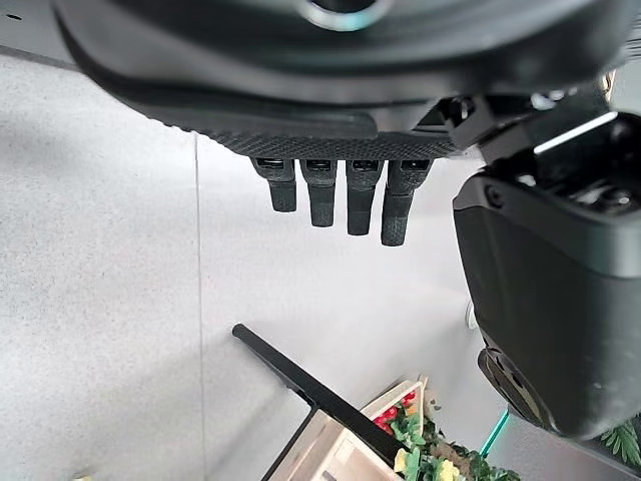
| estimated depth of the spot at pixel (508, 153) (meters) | 0.063 |
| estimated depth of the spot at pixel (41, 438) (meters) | 0.484 |
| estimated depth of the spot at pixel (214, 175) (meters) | 0.618 |
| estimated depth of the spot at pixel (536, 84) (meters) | 0.048 |
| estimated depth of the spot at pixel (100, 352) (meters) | 0.527 |
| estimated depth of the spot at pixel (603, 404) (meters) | 0.061 |
